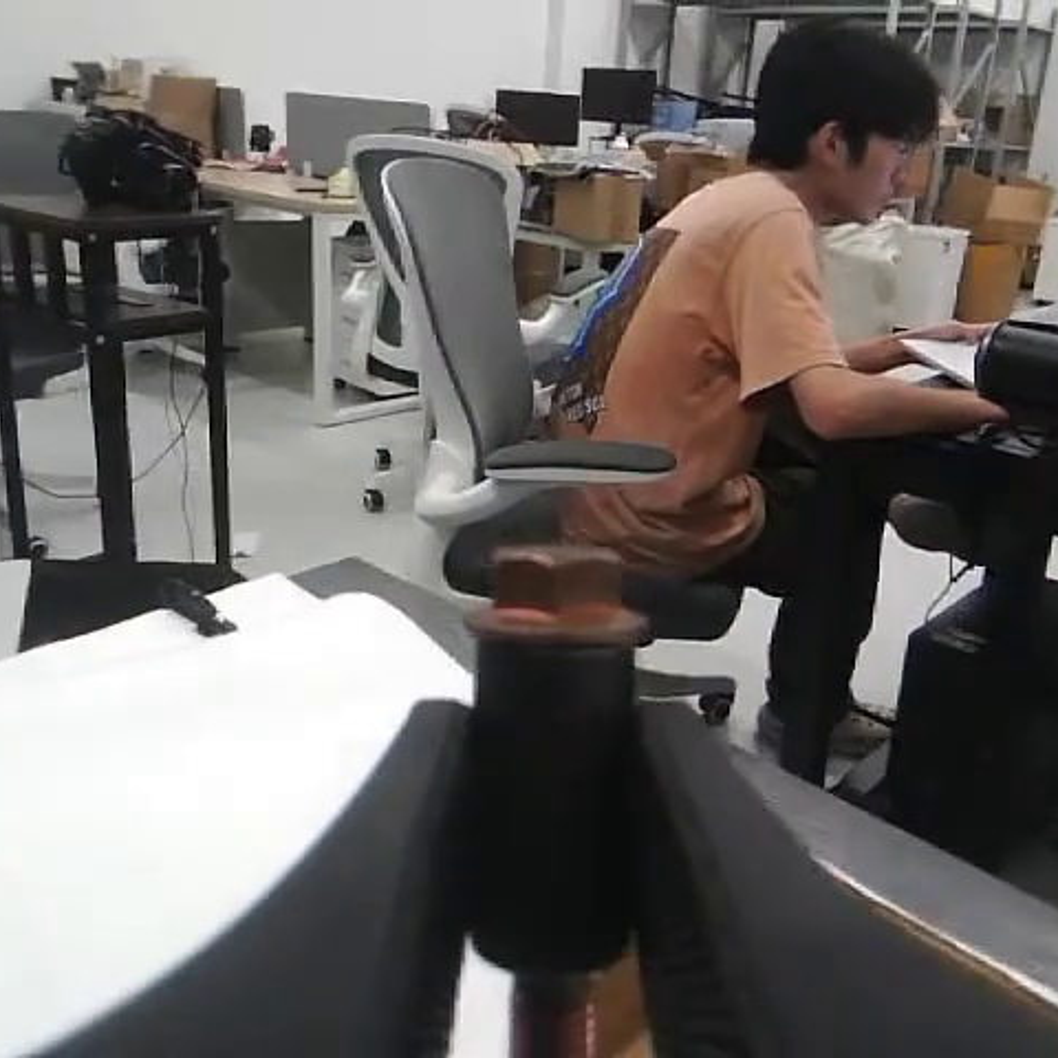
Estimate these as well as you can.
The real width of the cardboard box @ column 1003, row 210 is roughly 0.31 m.
